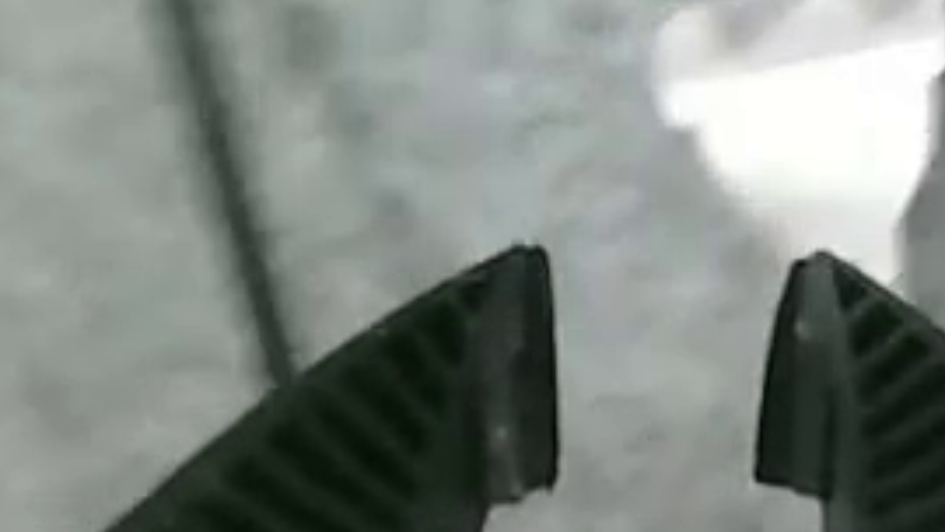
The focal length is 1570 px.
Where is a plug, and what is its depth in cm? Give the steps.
Position in the image: (810, 103)
Edge pixels: (651, 68), (934, 131)
Apparent span = √((934 - 651)² + (131 - 68)²) = 290 px
Real span ≈ 2.7 cm
Depth = focal length · real span / apparent span = 1570 · 2.7 / 290 = 14.6 cm
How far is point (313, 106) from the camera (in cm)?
15.5
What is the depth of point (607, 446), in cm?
17.0
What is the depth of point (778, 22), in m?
0.142
